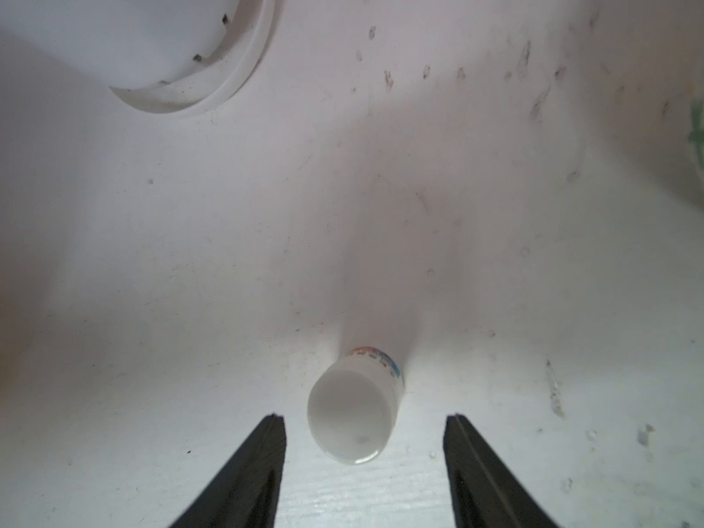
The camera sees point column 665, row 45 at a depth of 11 centimetres.
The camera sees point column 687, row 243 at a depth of 11 centimetres.
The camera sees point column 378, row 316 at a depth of 14 centimetres.
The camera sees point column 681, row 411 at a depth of 11 centimetres.
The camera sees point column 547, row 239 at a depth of 12 centimetres.
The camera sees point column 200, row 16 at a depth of 13 centimetres.
